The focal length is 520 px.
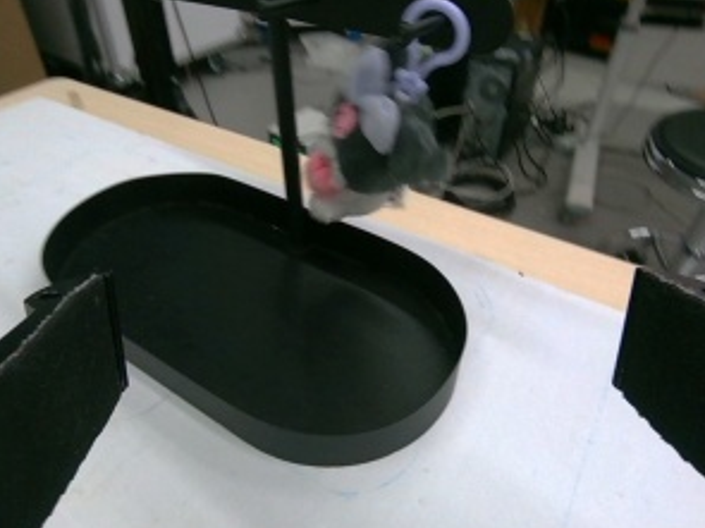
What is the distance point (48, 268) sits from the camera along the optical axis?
0.331 metres

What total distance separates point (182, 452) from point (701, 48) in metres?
1.767

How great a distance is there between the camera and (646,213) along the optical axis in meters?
1.584

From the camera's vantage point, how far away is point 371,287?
1.149 ft

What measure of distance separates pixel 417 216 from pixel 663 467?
25.1 centimetres

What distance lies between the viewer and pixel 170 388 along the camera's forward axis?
28.1 cm

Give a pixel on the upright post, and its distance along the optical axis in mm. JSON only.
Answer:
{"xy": [285, 115], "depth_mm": 304}

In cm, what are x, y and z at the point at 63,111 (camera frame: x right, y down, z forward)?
(-33.4, -17.7, 57.4)

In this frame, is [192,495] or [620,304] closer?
[192,495]

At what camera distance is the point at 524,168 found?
5.881 feet

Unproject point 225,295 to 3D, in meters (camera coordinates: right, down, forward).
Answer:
(-0.085, 0.021, 0.343)

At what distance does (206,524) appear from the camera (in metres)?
0.232

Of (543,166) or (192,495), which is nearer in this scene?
(192,495)

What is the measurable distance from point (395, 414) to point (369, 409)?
14mm

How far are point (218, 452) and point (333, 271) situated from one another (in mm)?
149

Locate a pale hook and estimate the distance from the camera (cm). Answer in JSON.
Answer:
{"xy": [440, 27], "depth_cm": 29.1}

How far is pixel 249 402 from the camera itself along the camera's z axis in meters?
0.279

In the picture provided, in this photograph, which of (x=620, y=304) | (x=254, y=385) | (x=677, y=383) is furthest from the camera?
(x=620, y=304)

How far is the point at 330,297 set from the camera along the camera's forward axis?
344 mm
